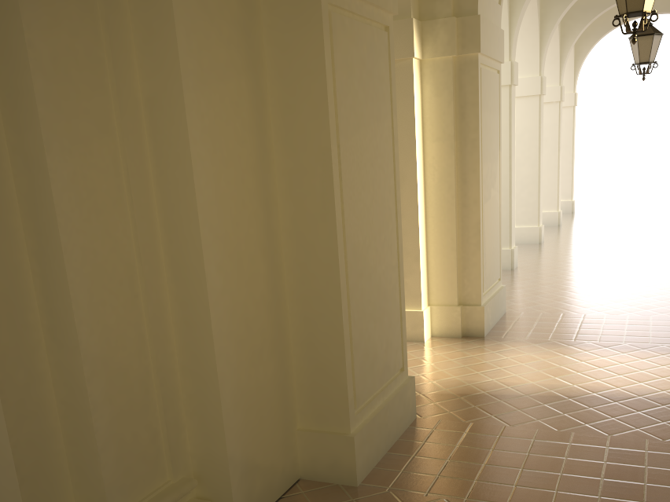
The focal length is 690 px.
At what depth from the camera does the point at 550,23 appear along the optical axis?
55.5ft

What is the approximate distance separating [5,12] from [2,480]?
2.42 m

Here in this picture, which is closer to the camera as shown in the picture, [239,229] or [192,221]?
[192,221]

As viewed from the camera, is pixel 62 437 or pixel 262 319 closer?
pixel 62 437

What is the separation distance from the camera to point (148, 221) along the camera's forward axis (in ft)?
14.0

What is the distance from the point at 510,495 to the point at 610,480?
0.79 meters

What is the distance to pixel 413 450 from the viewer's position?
5.74 metres

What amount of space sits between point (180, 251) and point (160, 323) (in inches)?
18.4

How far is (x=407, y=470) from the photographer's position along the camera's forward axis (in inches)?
211

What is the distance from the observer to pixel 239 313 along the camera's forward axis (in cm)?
460

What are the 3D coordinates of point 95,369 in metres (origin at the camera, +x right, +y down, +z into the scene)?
(-1.35, 0.67, 3.85)

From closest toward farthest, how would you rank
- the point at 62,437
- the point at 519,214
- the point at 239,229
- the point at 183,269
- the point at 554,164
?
the point at 62,437, the point at 183,269, the point at 239,229, the point at 519,214, the point at 554,164

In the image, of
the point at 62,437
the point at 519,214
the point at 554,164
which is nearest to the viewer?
the point at 62,437

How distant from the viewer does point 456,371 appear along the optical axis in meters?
7.83

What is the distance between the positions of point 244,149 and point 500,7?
6.43 metres

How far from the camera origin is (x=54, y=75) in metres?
3.70

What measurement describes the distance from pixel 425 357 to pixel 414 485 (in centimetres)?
344

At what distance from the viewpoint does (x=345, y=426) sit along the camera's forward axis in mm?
5164

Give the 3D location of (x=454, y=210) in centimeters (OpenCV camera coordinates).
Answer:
(155, -51, 908)

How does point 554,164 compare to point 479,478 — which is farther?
point 554,164

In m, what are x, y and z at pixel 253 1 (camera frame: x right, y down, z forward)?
(-0.54, -1.64, 4.86)

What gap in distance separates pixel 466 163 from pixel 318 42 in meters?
4.60

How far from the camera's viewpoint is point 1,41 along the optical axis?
3.61 m
